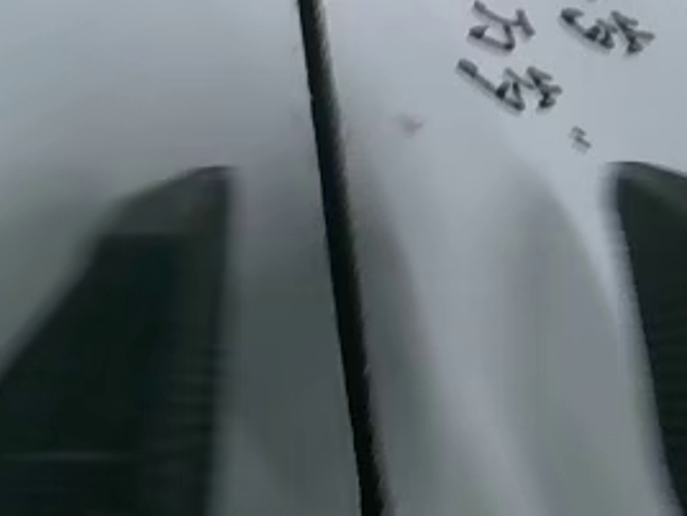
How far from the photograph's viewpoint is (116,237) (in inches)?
3.21

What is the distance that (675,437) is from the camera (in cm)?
8.7

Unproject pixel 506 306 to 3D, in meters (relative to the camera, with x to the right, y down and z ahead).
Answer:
(0.019, 0.006, 0.121)

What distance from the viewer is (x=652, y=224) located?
0.095 metres

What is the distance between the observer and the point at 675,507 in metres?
0.086

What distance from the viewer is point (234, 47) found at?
12.8 centimetres

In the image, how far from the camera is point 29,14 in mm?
127

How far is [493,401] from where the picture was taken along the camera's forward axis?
0.114m

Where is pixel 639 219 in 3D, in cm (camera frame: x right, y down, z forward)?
(2.8, -0.4, 9.7)

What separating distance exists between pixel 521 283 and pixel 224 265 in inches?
2.00

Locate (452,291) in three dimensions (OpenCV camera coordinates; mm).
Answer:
(13, 4, 120)

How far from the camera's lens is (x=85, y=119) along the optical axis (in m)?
0.115

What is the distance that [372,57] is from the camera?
0.132 m
